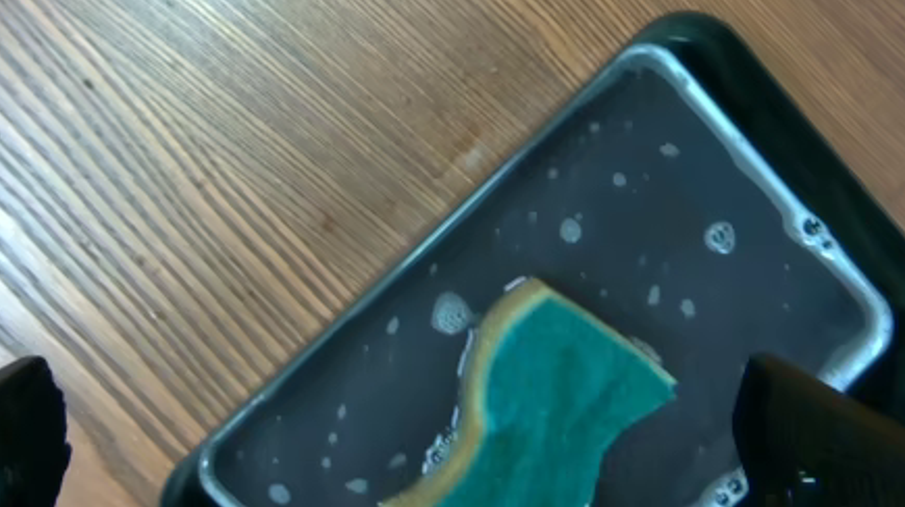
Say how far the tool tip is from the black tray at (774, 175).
24.1 cm

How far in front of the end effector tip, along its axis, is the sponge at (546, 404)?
11.2 cm

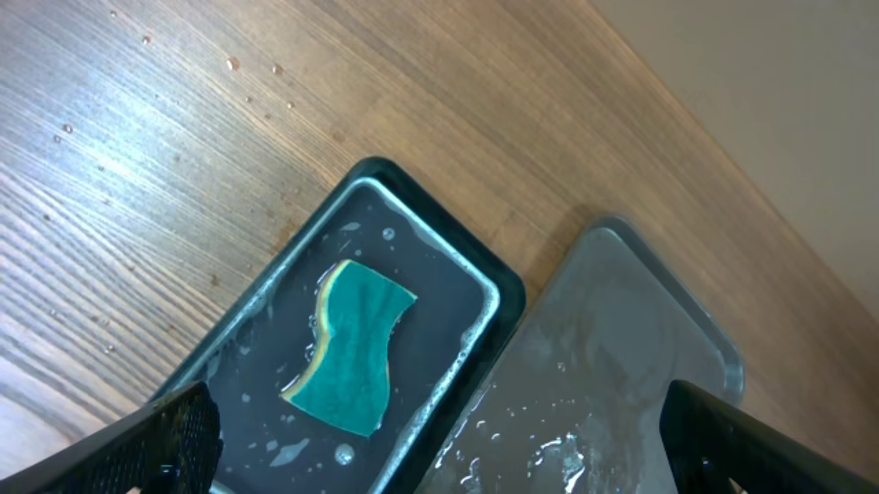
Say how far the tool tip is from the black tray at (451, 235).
30.5 cm

